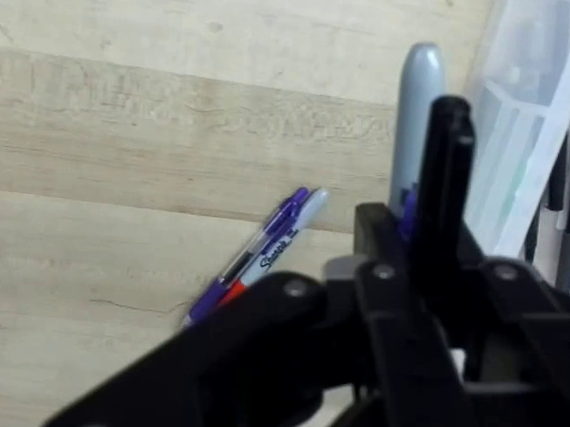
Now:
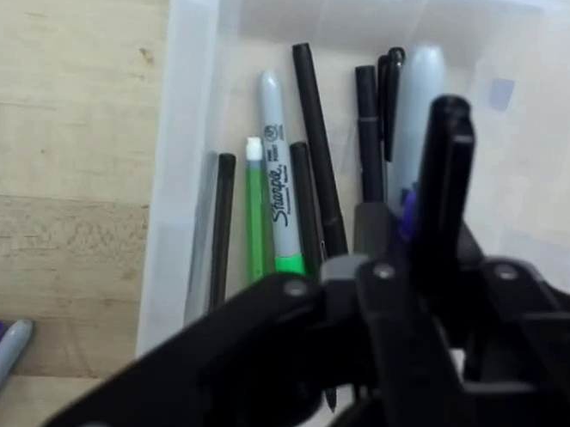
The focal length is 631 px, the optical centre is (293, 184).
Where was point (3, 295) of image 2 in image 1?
[309, 170]
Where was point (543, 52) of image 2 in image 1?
out of view
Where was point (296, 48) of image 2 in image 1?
[561, 3]
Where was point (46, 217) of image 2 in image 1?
[352, 115]
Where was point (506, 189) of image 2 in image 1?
out of view
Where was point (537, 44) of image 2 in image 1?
out of view
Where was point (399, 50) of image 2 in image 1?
out of view
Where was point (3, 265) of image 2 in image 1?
[314, 148]
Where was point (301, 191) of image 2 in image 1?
hidden
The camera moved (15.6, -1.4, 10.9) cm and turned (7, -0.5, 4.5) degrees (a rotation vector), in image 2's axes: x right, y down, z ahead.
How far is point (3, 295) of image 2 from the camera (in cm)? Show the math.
Same point in image 1: (309, 170)
Lens distortion: small
Without the rotation = (309, 170) rotated by (-7, 0.5, -4.5) degrees = (316, 246)
Shift in x = 316 - 3 = 313 px
Pixels from centre = 316 - 293 = 23 px
Depth = (focal length * move right - pixels from centre * move ahead) / shift = (631 * 15.6 - 23 * 10.9) / 313 = (9843.6 - 250.7) / 313 = 9592.9 / 313 = 30.6 cm
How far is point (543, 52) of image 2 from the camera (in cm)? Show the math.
Same point in image 1: out of view, so can't triangulate
Depth by eye ≈ 29.7 cm
